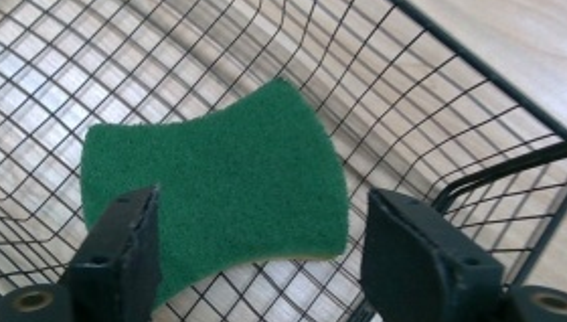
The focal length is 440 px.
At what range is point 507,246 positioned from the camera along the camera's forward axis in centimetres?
21.5

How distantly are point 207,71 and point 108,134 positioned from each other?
0.064m

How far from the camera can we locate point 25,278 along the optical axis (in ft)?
0.541

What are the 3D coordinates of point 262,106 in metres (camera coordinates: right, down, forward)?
(-0.009, -0.022, 0.179)

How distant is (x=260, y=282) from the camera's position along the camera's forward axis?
0.186 metres

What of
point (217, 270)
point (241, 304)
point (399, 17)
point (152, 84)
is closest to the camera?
point (217, 270)

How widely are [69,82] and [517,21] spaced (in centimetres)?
23.1

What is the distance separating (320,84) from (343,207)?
7.2cm

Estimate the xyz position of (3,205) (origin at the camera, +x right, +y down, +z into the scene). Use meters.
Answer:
(-0.118, 0.018, 0.171)

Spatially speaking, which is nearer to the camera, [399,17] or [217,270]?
[217,270]

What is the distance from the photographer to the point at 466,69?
24.1 cm

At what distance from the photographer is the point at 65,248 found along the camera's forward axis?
17.2 centimetres

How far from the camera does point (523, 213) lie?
8.76 inches

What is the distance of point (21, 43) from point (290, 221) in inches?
5.84

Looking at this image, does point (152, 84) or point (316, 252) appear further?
point (152, 84)

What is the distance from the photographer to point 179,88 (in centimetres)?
20.4

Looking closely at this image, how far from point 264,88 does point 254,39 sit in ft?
0.157

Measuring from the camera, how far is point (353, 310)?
191mm

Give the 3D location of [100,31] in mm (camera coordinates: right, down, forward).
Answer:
(-87, -62, 203)

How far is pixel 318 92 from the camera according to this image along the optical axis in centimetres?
21.9

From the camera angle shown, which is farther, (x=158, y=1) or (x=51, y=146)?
(x=158, y=1)

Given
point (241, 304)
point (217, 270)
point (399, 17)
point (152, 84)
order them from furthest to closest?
point (399, 17)
point (152, 84)
point (241, 304)
point (217, 270)

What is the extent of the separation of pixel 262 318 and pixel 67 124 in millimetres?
120
